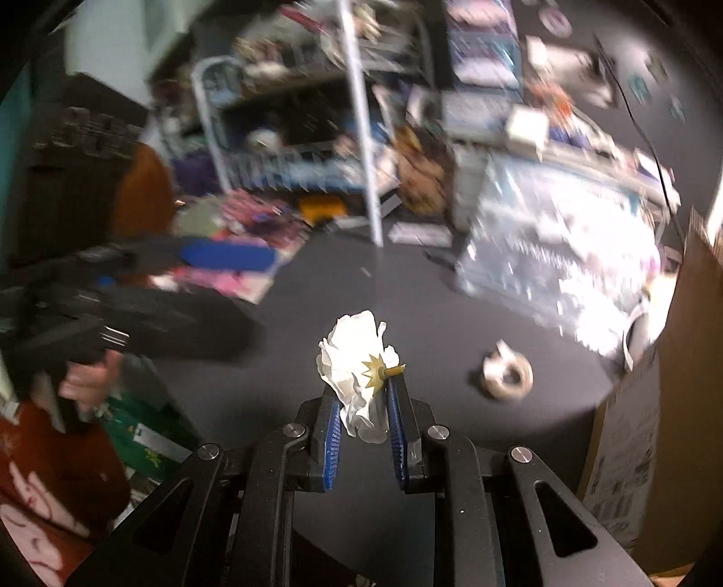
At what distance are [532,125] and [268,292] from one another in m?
0.381

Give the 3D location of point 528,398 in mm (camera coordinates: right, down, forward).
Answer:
(141, 76, 195)

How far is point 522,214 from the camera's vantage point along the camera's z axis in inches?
10.23

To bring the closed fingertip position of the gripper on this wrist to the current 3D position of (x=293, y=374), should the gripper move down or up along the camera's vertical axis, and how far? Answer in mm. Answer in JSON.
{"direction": "down", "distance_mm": 25}

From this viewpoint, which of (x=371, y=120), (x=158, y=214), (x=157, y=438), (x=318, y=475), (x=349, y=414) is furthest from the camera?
(x=157, y=438)

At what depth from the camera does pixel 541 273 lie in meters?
0.254

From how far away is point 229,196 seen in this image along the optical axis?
0.449m

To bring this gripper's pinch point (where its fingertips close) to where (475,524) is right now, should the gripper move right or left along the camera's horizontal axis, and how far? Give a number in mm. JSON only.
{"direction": "right", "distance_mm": 22}

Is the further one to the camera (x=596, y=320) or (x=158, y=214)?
(x=158, y=214)

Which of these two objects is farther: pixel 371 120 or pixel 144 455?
pixel 144 455

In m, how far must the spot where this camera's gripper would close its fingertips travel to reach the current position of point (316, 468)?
0.066

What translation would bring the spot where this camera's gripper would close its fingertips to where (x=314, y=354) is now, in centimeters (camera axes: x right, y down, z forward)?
(-4.5, 0.8, 13.3)

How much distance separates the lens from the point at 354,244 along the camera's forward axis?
1.292 feet

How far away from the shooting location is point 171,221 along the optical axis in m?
0.315

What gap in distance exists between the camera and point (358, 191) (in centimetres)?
36.0

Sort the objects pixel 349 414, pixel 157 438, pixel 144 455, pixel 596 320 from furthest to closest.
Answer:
1. pixel 157 438
2. pixel 144 455
3. pixel 596 320
4. pixel 349 414

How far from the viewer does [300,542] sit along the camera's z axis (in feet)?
0.451

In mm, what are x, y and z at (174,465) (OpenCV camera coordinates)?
(-543, 459, 577)

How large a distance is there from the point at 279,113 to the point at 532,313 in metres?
0.589

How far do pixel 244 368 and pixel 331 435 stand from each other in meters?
0.212

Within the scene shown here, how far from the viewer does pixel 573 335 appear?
0.742ft

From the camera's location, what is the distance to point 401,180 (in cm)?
39.4

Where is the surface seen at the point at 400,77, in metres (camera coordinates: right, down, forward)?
(0.067, -0.389, 0.347)

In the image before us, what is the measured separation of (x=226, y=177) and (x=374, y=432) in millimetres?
559

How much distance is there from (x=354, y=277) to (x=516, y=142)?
254mm

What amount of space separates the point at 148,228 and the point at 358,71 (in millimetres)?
319

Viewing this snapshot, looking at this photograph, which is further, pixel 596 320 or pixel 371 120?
pixel 371 120
